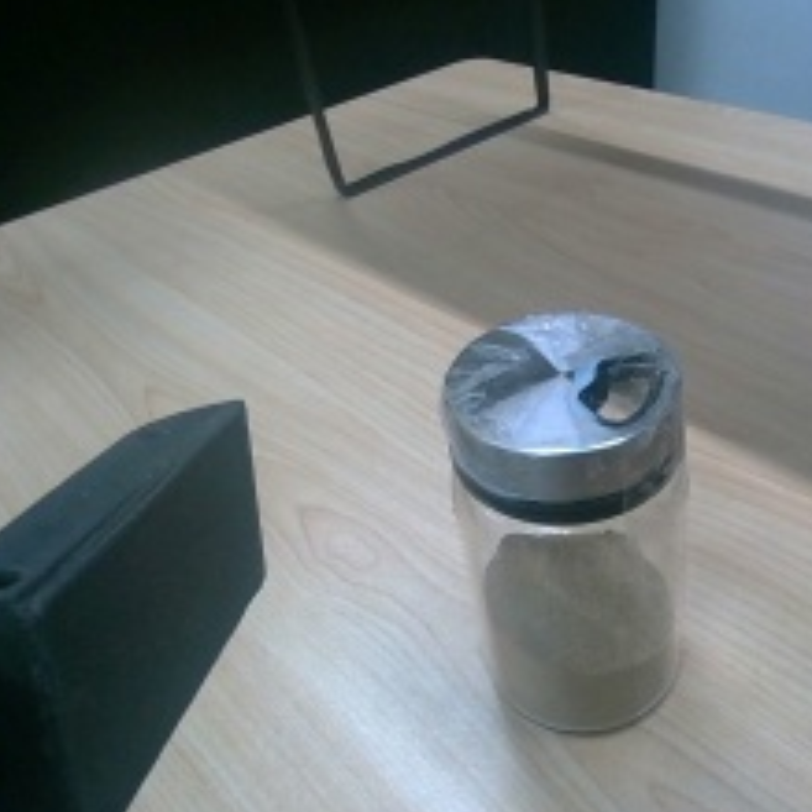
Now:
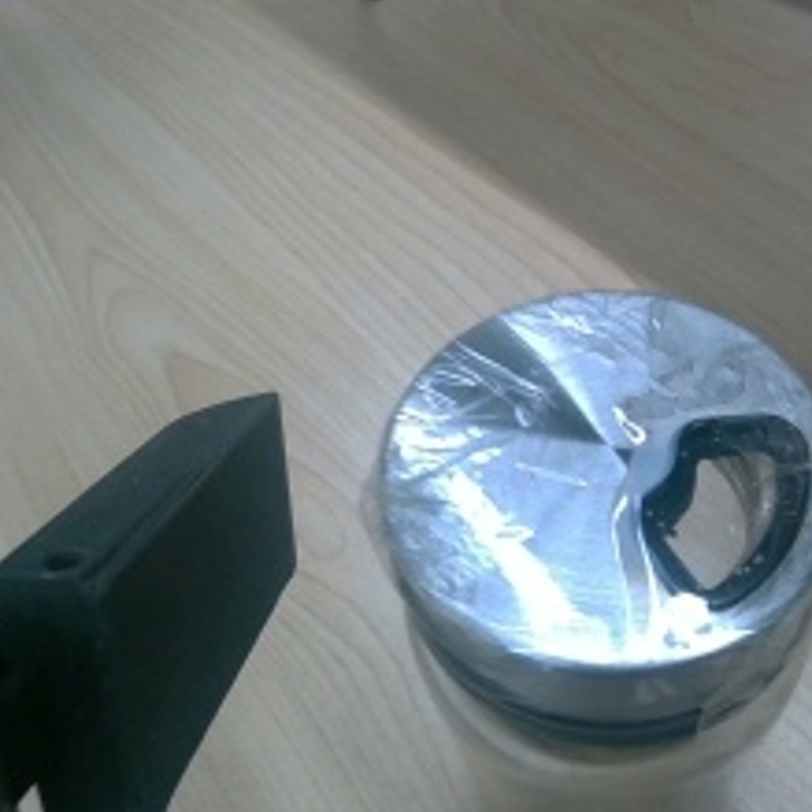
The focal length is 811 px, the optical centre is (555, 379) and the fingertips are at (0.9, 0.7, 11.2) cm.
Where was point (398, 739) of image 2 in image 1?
[436, 678]
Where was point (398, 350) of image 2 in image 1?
[401, 432]
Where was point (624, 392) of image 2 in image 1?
[567, 353]
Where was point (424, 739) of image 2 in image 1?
[454, 672]
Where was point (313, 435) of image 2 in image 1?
[344, 493]
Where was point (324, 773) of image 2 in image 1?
[386, 703]
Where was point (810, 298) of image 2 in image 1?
[698, 370]
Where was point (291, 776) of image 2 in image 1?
[360, 709]
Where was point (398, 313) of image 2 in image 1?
[398, 409]
